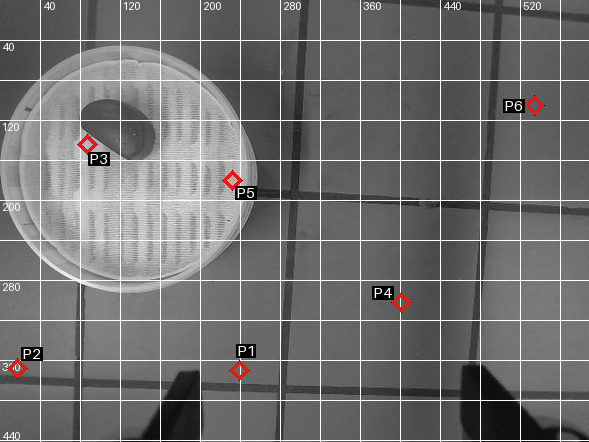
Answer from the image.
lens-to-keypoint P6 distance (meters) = 0.524
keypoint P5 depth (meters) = 0.418
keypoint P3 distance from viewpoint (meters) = 0.409
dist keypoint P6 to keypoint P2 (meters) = 0.702
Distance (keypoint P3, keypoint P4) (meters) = 0.394
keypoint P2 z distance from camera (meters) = 0.503
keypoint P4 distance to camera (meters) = 0.529
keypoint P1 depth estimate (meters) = 0.521
